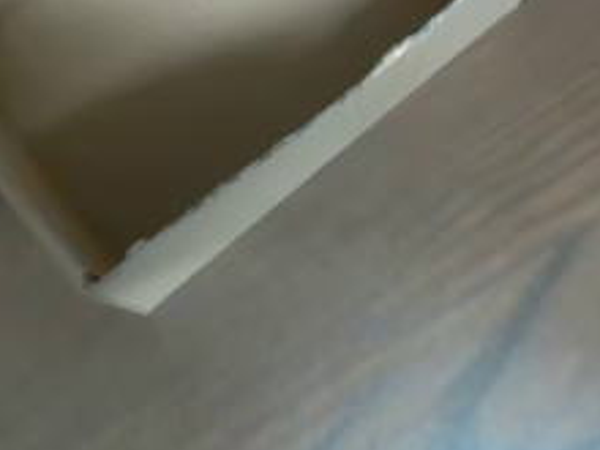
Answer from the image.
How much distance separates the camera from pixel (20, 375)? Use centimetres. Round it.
approx. 34cm

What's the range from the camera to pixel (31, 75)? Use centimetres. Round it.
approx. 35cm

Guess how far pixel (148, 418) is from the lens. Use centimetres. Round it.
approx. 33cm

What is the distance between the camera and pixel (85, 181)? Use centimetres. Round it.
approx. 35cm

